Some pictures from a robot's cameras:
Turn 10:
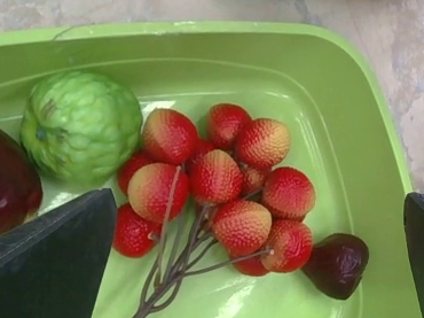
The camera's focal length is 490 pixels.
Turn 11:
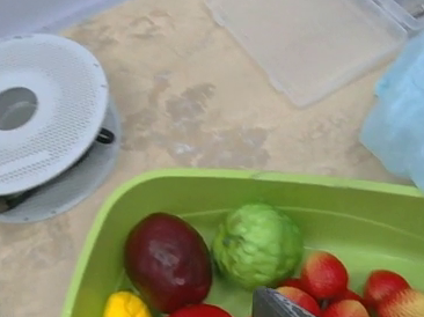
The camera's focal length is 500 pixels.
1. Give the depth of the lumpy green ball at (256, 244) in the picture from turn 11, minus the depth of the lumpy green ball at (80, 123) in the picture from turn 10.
10.1 cm.
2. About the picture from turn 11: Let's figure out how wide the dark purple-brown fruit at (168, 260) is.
About 6.9 cm.
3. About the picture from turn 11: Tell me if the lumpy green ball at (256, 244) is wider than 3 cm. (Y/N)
Y.
